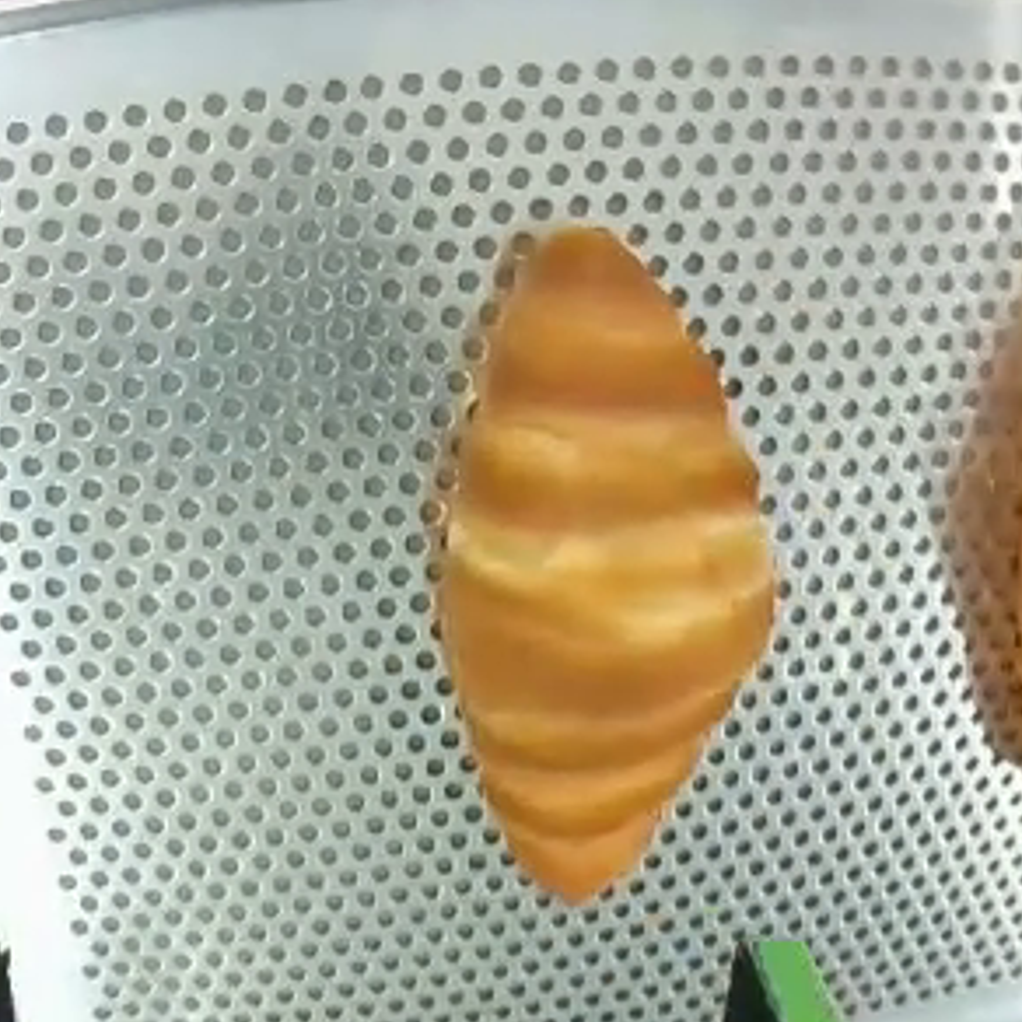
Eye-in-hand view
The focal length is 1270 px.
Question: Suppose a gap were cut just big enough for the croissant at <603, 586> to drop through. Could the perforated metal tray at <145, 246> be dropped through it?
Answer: No.

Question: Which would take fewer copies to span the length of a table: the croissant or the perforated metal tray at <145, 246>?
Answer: The perforated metal tray.

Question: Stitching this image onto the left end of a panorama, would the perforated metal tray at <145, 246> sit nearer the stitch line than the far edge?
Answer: No.

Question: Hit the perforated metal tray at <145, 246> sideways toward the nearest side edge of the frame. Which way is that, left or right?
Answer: Left.

